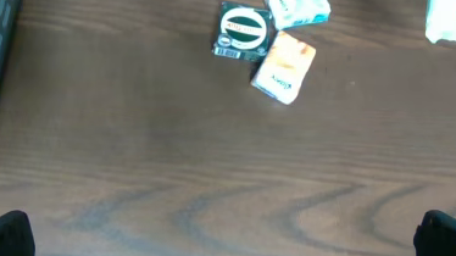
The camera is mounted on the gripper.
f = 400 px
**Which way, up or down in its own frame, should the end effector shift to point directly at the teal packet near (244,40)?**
Down.

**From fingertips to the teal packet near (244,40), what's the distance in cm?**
39.3 cm.

